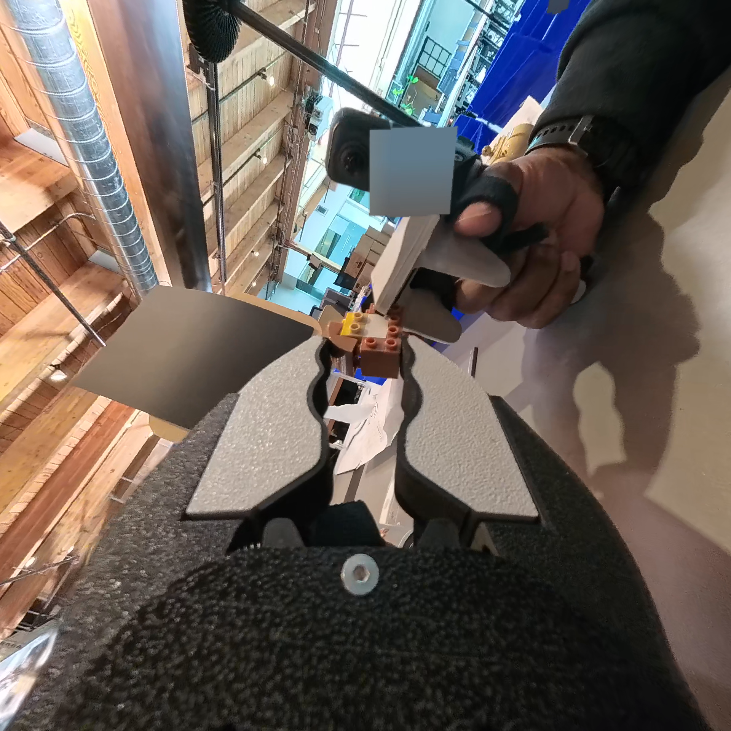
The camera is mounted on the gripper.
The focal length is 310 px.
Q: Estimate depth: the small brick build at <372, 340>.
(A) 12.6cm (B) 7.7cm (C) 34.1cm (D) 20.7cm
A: (A)
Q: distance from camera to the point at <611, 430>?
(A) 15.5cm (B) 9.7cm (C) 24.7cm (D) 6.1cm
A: (A)
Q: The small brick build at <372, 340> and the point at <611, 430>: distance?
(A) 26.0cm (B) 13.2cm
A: (B)
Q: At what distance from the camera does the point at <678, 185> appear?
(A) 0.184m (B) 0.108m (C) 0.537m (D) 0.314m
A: (A)
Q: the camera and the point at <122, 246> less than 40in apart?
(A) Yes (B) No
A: (B)
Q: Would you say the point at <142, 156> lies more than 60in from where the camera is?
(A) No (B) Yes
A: (B)
